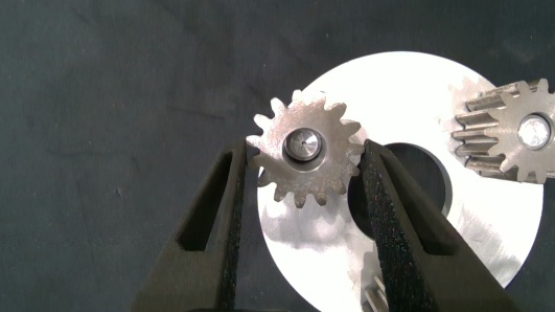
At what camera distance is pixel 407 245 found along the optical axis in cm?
8.1

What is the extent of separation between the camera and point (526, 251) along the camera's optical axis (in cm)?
16.4

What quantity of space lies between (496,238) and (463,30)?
0.104 m

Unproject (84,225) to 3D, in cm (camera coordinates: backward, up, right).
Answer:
(-17.5, -3.6, -10.1)

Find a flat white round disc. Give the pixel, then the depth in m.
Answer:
[484, 234], 0.164 m

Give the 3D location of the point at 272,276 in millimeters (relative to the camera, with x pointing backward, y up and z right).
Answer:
(-174, -62, -3)

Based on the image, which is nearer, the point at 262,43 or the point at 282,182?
the point at 282,182

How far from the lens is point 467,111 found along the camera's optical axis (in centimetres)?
16.4

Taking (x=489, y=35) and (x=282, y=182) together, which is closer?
(x=282, y=182)

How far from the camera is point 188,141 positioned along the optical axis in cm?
17.3

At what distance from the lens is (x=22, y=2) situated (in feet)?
0.568

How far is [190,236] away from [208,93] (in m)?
0.104

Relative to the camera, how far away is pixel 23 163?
0.175 m

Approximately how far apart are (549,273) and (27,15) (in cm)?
30.0

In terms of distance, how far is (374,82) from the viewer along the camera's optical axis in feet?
0.538

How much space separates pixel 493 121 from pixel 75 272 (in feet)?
0.698

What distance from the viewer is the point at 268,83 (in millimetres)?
172
